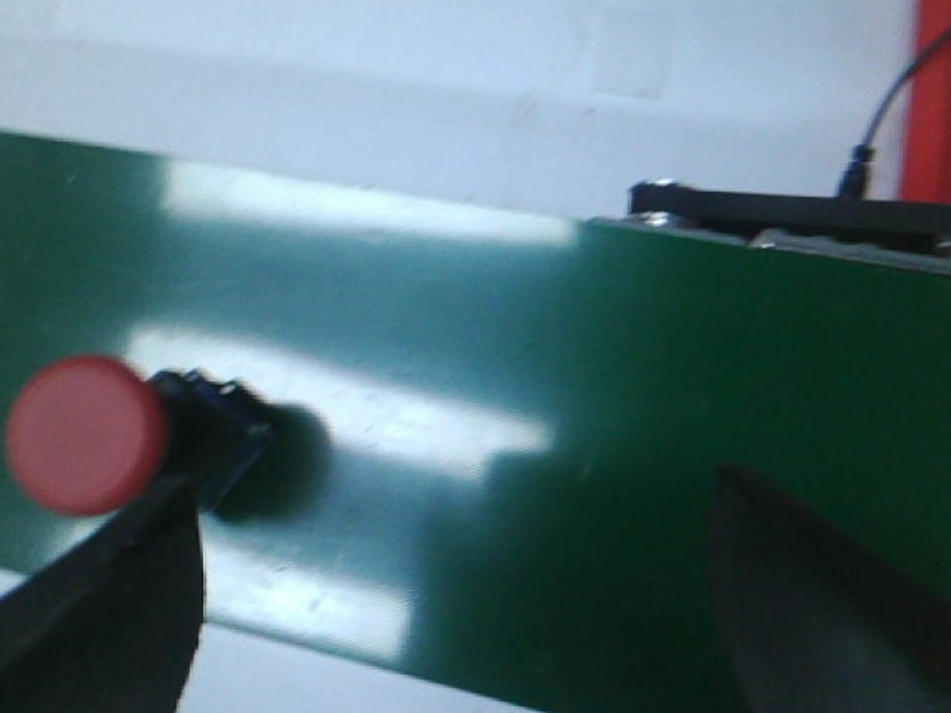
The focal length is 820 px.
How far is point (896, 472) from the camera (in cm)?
23.3
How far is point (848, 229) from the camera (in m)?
0.26
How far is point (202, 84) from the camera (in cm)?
36.5
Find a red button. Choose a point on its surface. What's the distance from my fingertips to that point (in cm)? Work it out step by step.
Where the fingertips would meet: at (471, 535), depth ≈ 11.7 cm
Red button: at (87, 428), depth ≈ 16.7 cm
Ahead = object depth − fingertip depth = 16.7 − 11.7 = 5.0 cm
Right of the fingertips ≈ -7.6 cm
Down from the fingertips ≈ -0.8 cm
Distance = √(ahead² + right² + down²) = √(5.0² + (-7.6)² + (-0.8)²) = 9.1 cm
